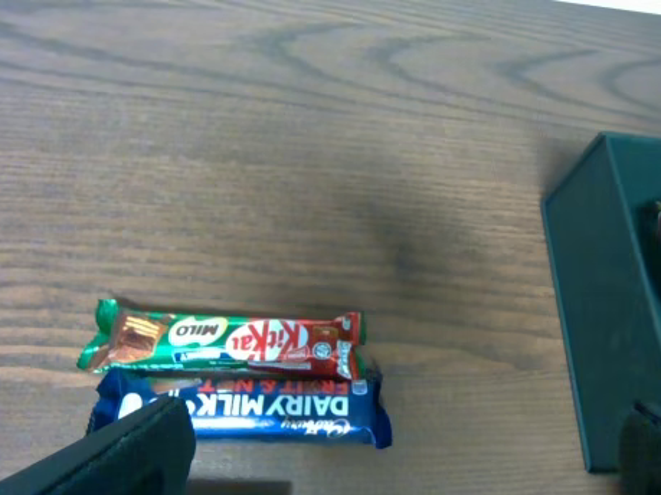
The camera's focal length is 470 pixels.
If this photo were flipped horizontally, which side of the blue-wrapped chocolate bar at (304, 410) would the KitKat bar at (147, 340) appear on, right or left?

Right.

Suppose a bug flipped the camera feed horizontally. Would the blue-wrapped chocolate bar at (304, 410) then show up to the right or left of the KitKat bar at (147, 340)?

Left.

